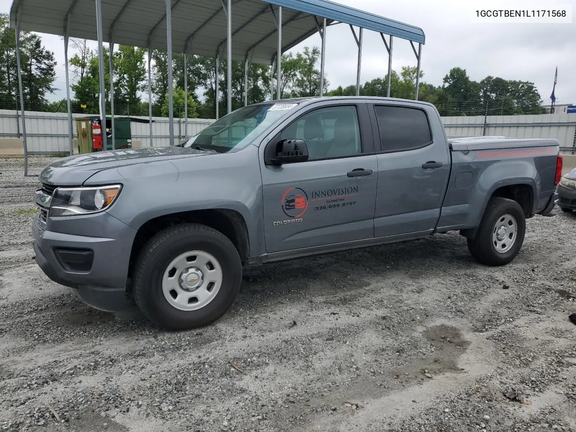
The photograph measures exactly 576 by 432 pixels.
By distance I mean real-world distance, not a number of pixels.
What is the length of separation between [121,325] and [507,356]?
10.1 feet

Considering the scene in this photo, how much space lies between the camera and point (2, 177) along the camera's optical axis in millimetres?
13141

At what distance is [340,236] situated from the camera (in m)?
4.34

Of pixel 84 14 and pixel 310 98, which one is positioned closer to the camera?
pixel 310 98

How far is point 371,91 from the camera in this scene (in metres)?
75.9

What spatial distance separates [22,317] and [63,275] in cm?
90

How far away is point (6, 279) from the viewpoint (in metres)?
4.78

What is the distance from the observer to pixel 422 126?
16.4ft

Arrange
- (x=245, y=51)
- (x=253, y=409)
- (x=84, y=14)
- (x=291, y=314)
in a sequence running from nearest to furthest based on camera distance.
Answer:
(x=253, y=409), (x=291, y=314), (x=84, y=14), (x=245, y=51)

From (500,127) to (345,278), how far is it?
22.7 meters

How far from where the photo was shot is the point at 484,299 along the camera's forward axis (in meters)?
4.50

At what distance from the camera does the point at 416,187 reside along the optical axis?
4766 millimetres

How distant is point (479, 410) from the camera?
270cm

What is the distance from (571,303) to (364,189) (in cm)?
236

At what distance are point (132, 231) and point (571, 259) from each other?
5672 millimetres

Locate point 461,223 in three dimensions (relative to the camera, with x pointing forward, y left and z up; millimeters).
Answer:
(5203, -2013, -91)

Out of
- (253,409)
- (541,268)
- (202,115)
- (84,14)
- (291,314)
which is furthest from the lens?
(202,115)

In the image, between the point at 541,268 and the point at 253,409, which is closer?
the point at 253,409

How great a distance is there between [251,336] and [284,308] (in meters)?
0.64

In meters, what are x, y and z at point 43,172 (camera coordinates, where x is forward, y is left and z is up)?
(3.89, 2.12, 0.38)

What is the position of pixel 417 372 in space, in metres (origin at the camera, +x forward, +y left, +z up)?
(3.11, -0.90, -1.09)

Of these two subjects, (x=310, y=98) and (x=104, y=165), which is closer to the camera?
(x=104, y=165)

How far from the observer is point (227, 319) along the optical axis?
393cm
